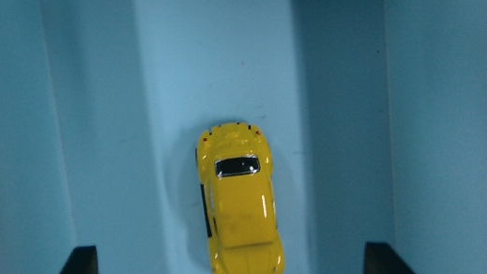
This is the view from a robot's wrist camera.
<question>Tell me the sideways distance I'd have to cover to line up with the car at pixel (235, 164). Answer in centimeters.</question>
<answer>1.0 right</answer>
